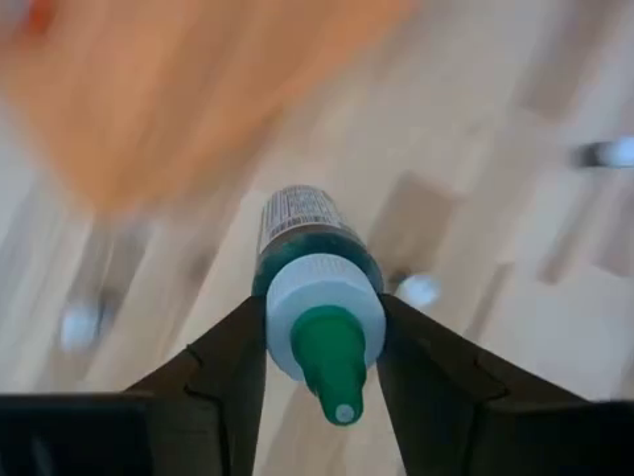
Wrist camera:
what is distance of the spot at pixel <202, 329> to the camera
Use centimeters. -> 28.8 cm.
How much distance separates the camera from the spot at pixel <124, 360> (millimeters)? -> 283 mm.
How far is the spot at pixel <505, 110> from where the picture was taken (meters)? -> 0.302 m.
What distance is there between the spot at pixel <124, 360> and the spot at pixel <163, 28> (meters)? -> 0.223 m.
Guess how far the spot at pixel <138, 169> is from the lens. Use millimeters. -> 276 mm.
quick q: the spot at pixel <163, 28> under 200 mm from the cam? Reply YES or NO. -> NO.
